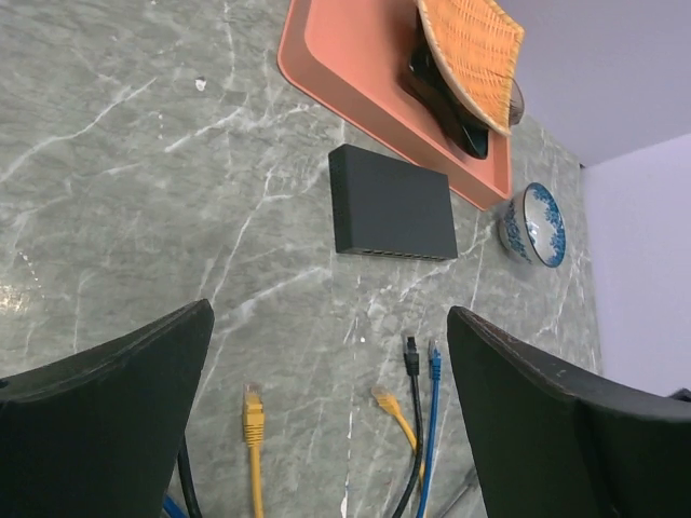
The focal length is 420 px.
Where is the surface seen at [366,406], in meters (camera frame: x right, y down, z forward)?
(0.020, 0.131, 0.382)

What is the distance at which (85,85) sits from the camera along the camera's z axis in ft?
0.91

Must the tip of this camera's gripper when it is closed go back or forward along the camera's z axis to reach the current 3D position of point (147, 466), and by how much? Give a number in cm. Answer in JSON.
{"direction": "back", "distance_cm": 4.7}

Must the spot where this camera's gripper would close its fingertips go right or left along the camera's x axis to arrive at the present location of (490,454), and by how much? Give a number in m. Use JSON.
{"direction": "right", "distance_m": 0.042}

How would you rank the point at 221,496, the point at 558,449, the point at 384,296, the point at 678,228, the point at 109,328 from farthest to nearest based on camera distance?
the point at 678,228 > the point at 384,296 > the point at 221,496 > the point at 109,328 > the point at 558,449

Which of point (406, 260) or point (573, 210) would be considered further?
point (573, 210)

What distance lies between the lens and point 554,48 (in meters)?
0.62

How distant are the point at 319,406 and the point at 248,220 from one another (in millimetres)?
163

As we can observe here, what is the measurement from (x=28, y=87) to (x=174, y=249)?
130 mm

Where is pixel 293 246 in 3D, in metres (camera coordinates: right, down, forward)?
(-0.044, -0.013, 0.363)

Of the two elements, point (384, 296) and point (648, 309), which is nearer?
point (384, 296)

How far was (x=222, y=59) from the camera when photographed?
0.35 metres

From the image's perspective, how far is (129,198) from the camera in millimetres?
283

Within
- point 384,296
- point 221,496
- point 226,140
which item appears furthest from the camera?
point 384,296

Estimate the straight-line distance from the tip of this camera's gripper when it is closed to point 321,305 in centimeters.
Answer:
22.2

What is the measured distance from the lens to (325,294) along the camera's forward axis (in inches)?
14.82

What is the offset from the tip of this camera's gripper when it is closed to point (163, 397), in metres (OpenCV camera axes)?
(-0.042, 0.018, -0.039)

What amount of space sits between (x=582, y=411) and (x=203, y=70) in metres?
0.36

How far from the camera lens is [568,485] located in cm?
6.9

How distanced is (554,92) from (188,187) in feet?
2.16

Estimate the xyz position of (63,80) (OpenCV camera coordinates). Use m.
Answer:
(-0.182, -0.117, 0.270)

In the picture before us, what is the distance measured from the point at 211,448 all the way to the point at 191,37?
314mm

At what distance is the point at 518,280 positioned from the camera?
0.61 m

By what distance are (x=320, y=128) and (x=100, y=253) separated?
0.755 ft

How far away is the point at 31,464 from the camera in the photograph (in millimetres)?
65

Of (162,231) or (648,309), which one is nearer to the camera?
(162,231)

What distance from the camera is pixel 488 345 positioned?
0.345ft
